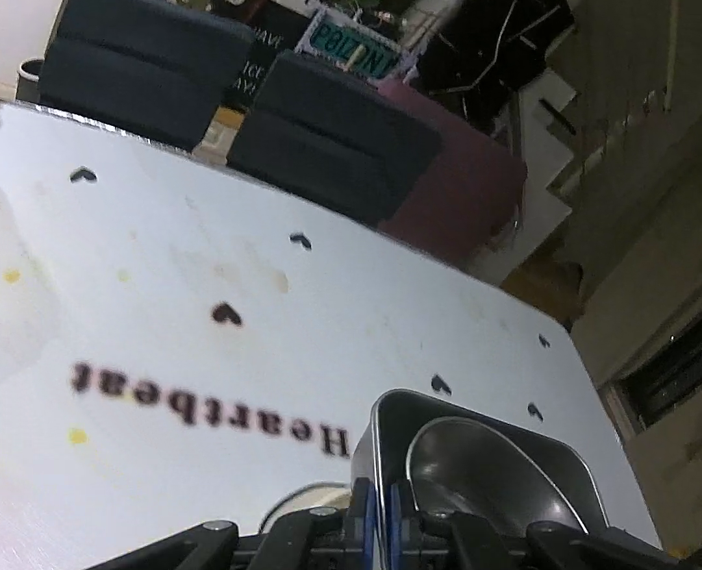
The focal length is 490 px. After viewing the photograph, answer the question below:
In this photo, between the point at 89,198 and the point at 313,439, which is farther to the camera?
the point at 89,198

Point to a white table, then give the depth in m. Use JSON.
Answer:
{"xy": [127, 293], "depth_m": 0.363}

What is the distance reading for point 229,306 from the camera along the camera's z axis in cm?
41.5

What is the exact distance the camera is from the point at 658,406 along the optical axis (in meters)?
2.25

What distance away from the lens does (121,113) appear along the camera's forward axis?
82.3cm

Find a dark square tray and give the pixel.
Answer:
[517,436]

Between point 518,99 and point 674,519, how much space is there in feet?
6.86

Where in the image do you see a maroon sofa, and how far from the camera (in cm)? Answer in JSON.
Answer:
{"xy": [452, 183], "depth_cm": 199.1}

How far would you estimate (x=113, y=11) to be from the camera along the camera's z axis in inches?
27.46

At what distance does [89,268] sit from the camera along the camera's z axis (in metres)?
0.36

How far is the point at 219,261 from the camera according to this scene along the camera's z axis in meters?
0.45

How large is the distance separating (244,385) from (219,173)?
30.9cm

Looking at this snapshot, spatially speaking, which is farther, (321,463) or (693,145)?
(693,145)

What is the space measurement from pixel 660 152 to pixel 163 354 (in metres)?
2.85

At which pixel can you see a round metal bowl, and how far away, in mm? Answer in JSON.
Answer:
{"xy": [478, 469], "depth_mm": 180}

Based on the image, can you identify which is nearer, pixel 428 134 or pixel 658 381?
pixel 428 134

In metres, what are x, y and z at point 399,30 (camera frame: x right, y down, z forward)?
(0.182, -1.098, 1.857)

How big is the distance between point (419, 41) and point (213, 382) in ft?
6.00

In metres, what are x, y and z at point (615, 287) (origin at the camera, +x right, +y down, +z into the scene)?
(1.595, -0.038, 2.649)

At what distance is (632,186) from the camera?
2.44m

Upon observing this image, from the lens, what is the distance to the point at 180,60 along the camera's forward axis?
78.1cm
